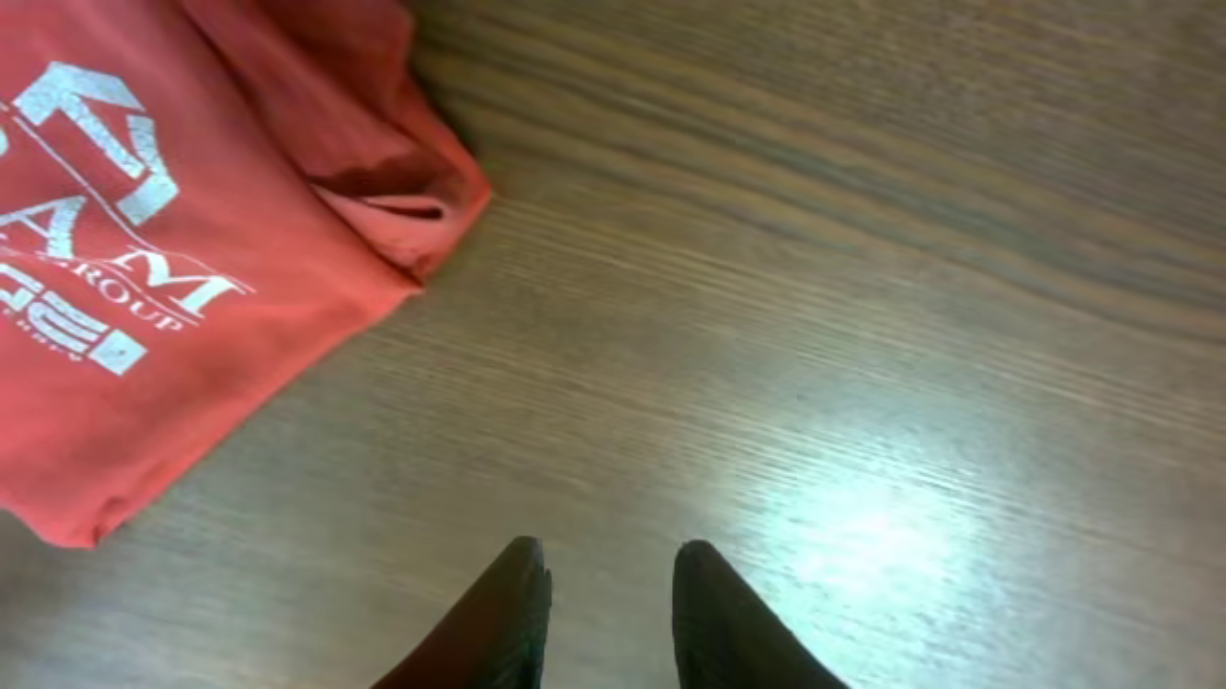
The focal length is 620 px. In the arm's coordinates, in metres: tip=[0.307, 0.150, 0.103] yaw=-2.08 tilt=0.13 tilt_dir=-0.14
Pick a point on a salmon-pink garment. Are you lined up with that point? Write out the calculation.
Salmon-pink garment: at (244, 190)
Spot straight below the gripper: (625, 343)
Gap right in the image ≈ -0.098 m
Gap up in the image ≈ 0.051 m
Image right, in the arm's axes = (cos(yaw), sin(yaw)) = (cos(-2.08), sin(-2.08)) = (-0.487, -0.873)
Image up, in the arm's axes = (-sin(yaw), cos(yaw)) = (0.873, -0.487)
Move = gap right · image right + gap up · image up = -0.098 · (-0.487, -0.873) + 0.051 · (0.873, -0.487) = (0.092, 0.061) m
Target = tip + move = (0.307, 0.150) + (0.092, 0.061) = (0.399, 0.211) m
Distance to move = √(0.092² + 0.061²) = 0.110 m
Lined up (within 0.02 m)? 0.110 ≥ 0.02, so no
